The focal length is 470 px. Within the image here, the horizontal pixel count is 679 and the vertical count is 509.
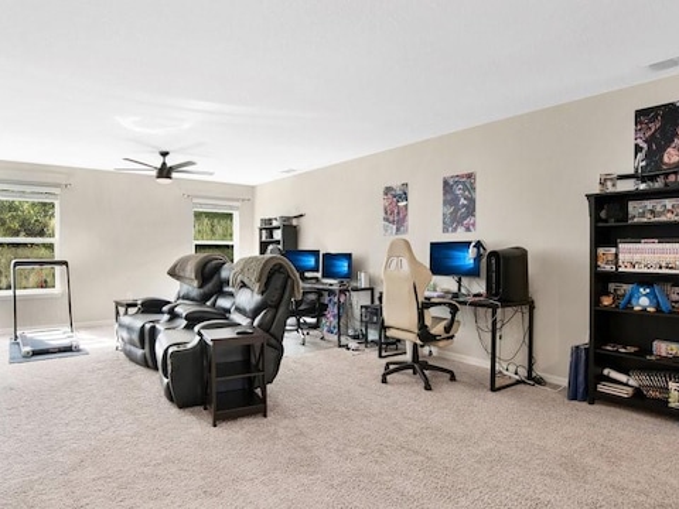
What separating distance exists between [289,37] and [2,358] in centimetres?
454

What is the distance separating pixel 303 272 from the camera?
6.79 metres

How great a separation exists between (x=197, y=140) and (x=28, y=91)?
1.81 m

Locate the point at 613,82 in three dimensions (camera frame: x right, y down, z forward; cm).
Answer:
(205, -129, 363)

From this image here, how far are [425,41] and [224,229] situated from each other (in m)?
6.03

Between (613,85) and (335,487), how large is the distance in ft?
11.5

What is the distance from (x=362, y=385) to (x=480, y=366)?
1.34m

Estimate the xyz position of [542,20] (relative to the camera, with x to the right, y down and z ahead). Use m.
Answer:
(1.11, -1.28, 2.63)

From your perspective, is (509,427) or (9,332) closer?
(509,427)

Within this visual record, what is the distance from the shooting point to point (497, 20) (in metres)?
2.62

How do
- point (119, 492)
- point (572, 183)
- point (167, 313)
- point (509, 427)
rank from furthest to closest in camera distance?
point (167, 313), point (572, 183), point (509, 427), point (119, 492)

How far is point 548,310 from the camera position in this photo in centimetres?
418

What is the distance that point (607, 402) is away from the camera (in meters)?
3.62

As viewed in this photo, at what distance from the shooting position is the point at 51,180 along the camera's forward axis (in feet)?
21.2

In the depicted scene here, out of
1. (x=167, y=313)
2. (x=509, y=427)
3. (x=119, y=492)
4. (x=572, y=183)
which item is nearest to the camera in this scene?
(x=119, y=492)

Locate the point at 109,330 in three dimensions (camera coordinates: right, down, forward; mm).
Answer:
(-3246, 1068, 6481)

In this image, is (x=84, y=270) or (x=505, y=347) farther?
(x=84, y=270)

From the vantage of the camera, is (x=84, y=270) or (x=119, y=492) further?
(x=84, y=270)

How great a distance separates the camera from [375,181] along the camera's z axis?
5.95 meters

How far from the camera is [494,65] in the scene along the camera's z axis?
3.26 m

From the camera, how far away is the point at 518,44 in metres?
2.93

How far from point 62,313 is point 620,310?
6714 millimetres

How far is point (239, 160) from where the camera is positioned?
6277mm
